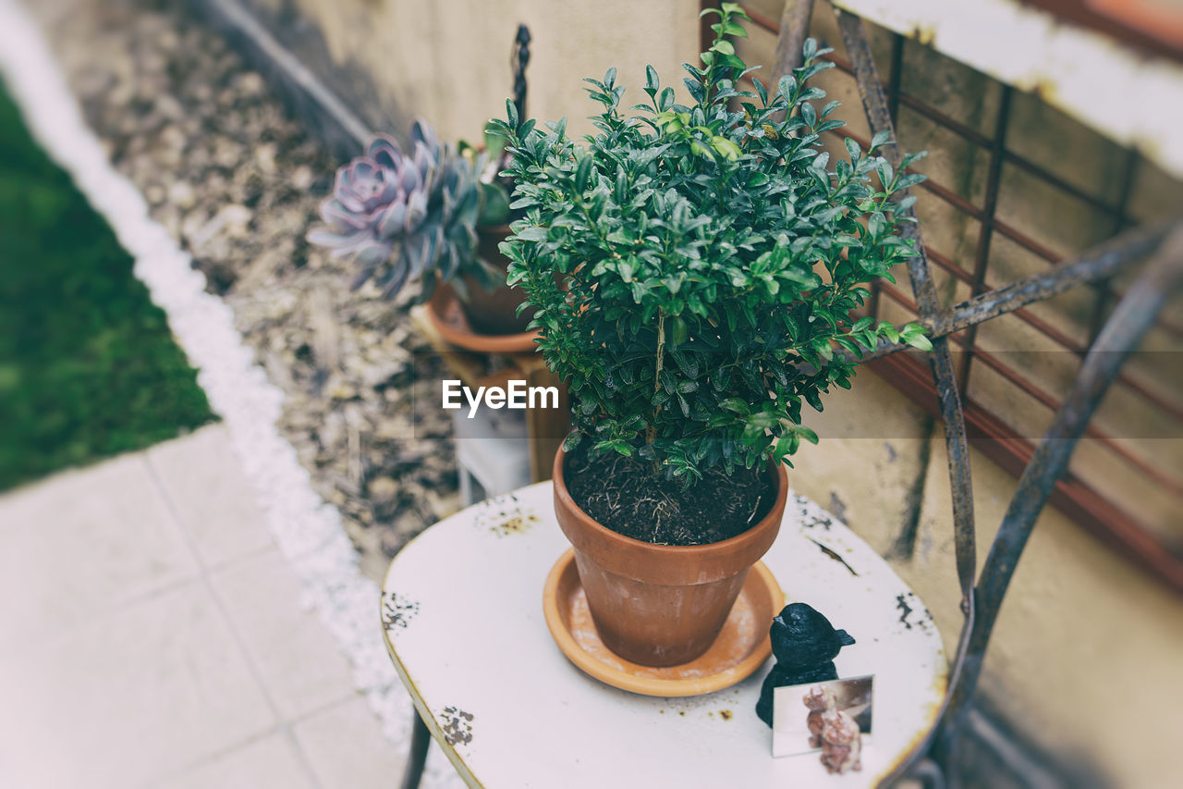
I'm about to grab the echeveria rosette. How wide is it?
approx. 129 mm
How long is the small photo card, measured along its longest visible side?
approx. 68 mm
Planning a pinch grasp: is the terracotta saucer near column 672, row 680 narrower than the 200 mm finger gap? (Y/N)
Y
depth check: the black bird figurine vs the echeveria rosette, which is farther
the echeveria rosette
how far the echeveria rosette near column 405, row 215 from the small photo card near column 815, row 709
approx. 565 mm
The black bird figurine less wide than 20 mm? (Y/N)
N
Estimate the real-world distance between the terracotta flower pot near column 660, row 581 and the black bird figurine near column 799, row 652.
approx. 99 mm
